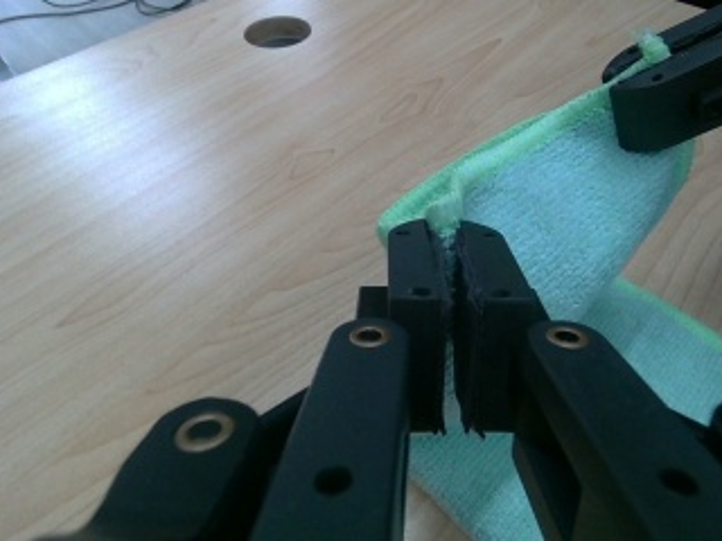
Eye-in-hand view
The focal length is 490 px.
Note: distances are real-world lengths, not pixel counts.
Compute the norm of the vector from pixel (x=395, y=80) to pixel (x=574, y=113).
21.3 cm
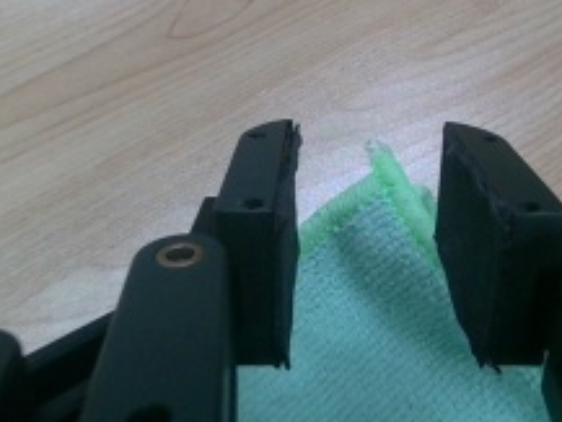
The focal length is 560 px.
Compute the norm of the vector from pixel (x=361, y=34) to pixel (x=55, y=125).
9.7 cm
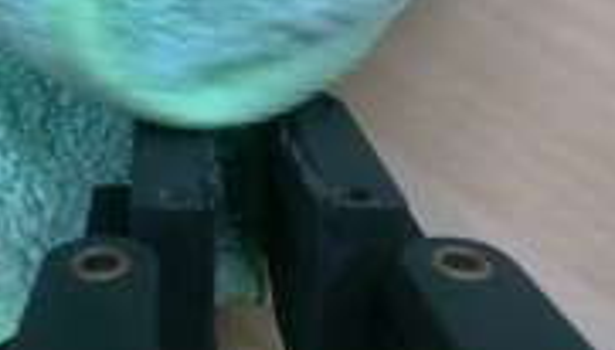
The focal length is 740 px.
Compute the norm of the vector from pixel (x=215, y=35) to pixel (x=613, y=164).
8.3 cm
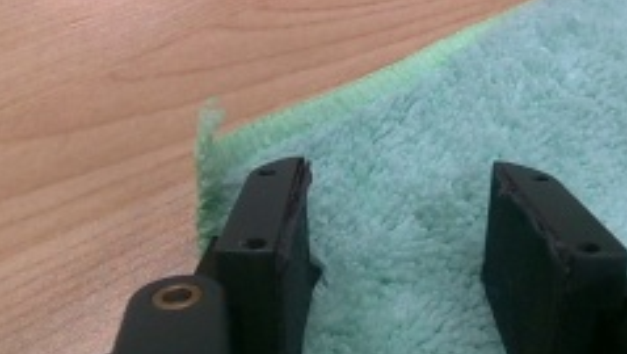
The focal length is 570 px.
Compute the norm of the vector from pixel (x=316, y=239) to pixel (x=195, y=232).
2.6 cm
